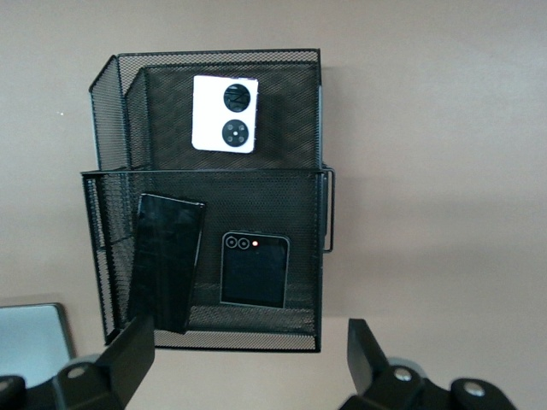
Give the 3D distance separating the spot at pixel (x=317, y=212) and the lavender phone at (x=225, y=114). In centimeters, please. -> I'd say 15.5 centimetres.
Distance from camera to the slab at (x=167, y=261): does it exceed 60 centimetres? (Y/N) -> N
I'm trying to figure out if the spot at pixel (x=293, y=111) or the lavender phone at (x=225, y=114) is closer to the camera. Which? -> That's the lavender phone at (x=225, y=114).
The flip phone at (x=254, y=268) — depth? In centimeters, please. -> 35.7 centimetres.
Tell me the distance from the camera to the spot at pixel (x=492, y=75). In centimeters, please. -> The spot at pixel (x=492, y=75) sits about 43.5 centimetres away.
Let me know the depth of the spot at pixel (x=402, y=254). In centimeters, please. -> Around 48.9 centimetres.
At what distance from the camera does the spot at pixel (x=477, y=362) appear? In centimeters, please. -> About 51.6 centimetres.
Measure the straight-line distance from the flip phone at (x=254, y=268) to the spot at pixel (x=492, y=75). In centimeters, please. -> Around 40.1 centimetres.
